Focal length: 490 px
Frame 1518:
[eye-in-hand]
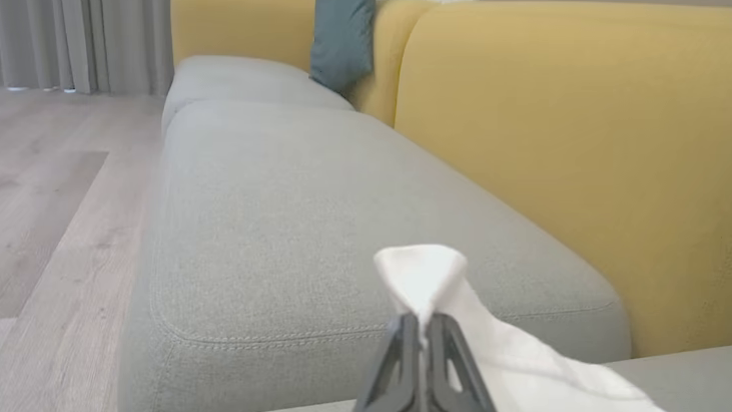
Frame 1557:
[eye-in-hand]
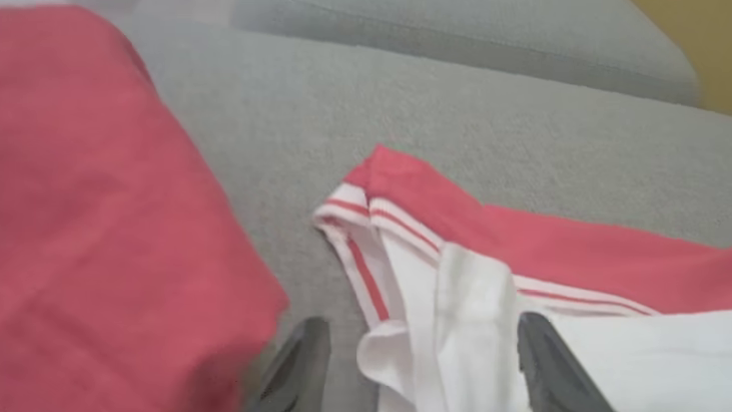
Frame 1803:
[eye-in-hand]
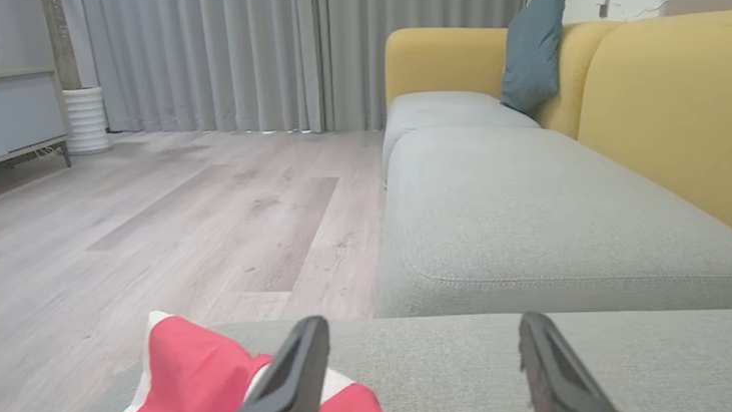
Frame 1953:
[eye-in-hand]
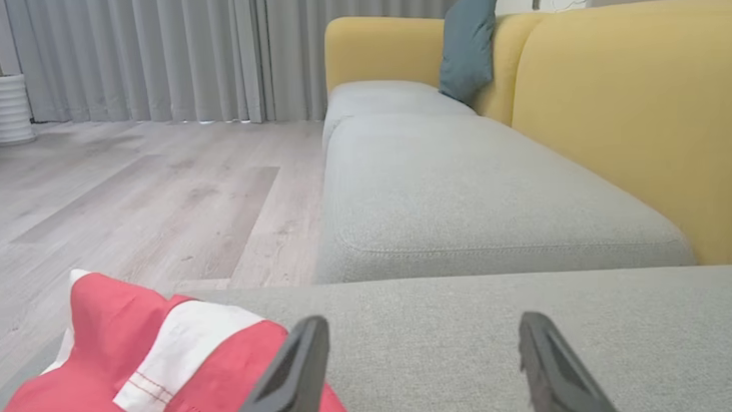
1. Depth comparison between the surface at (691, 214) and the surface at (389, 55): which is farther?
the surface at (389, 55)
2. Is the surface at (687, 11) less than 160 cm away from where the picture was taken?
yes
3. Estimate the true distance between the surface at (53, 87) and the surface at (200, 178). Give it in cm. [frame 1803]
97.8 cm
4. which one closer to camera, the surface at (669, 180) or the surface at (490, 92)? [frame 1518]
the surface at (669, 180)
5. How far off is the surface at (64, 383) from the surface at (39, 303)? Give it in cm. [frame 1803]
43.0 cm
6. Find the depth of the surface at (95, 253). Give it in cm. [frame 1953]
151.3 cm
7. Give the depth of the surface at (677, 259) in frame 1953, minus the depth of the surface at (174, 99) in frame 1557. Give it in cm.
44.4 cm
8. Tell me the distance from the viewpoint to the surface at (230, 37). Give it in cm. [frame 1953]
365.9 cm
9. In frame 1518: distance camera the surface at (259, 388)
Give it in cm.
41.4 cm
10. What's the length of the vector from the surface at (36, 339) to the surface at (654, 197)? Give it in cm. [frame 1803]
135.4 cm
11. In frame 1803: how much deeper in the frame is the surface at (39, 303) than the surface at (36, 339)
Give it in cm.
17.5 cm
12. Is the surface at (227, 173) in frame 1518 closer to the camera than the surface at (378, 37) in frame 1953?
yes
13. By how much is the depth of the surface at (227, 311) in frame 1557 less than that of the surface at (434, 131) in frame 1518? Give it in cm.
113.4 cm
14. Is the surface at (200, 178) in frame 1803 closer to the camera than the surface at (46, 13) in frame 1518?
yes
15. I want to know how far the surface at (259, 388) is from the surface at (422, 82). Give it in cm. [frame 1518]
104.7 cm
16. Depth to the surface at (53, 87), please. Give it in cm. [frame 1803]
279.8 cm
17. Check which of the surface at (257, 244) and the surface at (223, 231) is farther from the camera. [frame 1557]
the surface at (257, 244)
